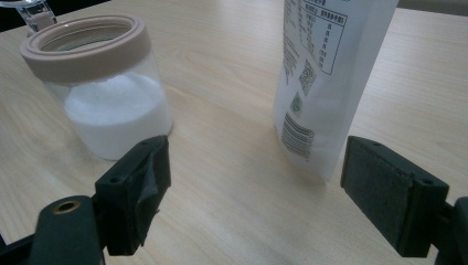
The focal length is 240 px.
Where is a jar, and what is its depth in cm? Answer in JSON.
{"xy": [102, 87], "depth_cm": 15.3}
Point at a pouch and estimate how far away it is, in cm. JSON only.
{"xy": [326, 71], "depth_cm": 11.8}
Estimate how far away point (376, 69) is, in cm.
28.0
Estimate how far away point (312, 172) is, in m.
0.178
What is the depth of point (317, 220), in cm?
15.5
